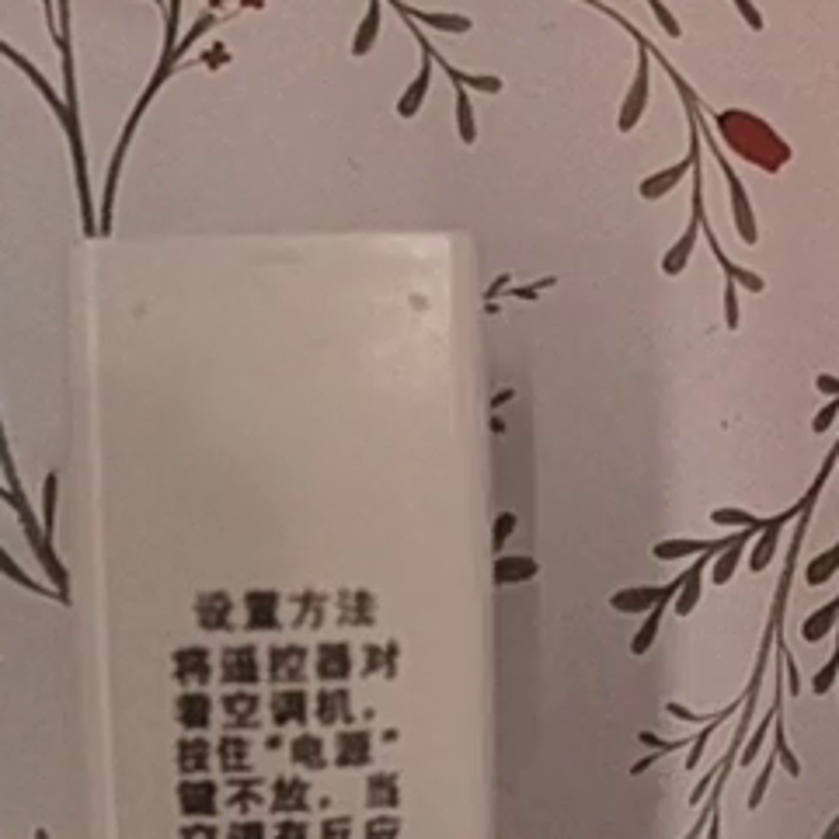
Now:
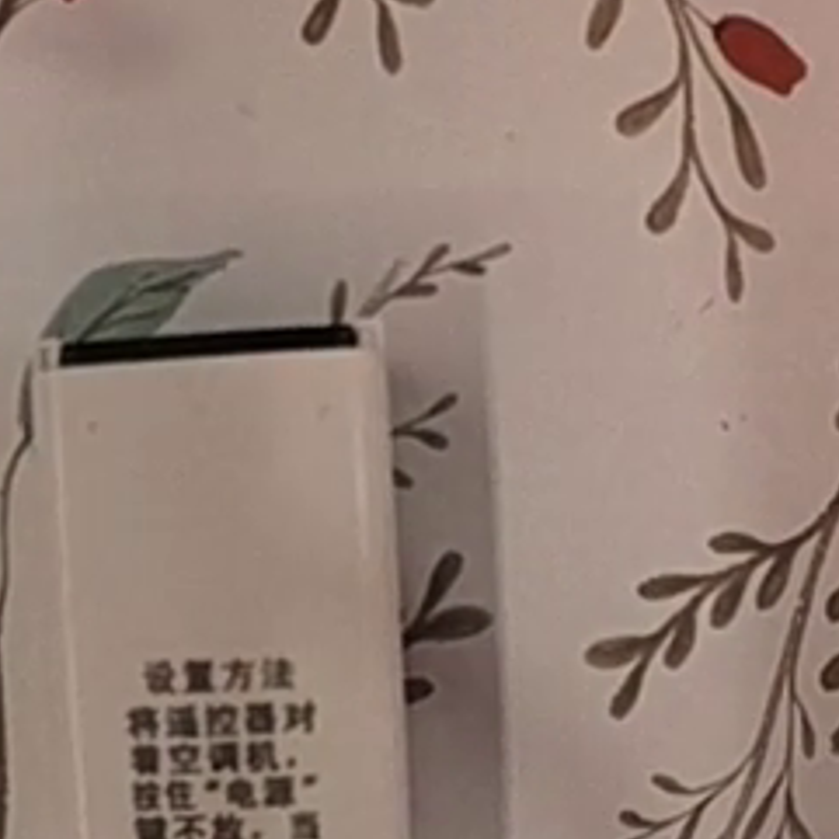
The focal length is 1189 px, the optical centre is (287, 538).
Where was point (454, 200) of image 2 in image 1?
[514, 241]
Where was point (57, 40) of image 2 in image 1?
[202, 99]
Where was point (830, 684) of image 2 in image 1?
[811, 635]
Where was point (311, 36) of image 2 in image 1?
[405, 110]
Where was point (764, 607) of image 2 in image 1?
[755, 569]
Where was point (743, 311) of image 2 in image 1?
[738, 336]
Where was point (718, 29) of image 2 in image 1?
[722, 119]
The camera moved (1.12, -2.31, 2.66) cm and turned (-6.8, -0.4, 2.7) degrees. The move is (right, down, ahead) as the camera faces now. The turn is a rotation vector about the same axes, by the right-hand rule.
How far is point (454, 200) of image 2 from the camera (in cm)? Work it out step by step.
In image 1: (514, 241)
Lens distortion: too large to triangulate
Depth by eye ≈ 11.8 cm
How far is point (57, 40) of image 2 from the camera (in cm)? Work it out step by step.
In image 1: (202, 99)
Lens distortion: too large to triangulate
Depth by eye ≈ 11.9 cm
